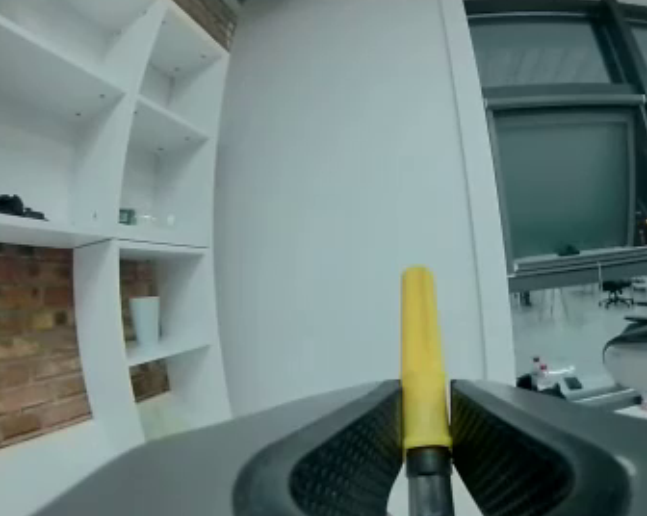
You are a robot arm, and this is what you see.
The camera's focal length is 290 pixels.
Query: For this image, determine the depth of the point seen at column 424, row 353. In centimeters, please.
Result: approx. 11.8 cm
Query: Is the surface at column 257, row 264 nearer than 200 cm to the camera or not?
Result: yes
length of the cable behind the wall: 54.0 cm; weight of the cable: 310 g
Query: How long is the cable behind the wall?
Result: The cable behind the wall is 54.0 cm long.
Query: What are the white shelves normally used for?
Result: Storing or displaying things.
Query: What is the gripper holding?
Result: A yellow stick-like object with a black end.
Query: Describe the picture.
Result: A gripper holds up a yellow and black tool-like object in a room with white shelves, a brick wall and a window.
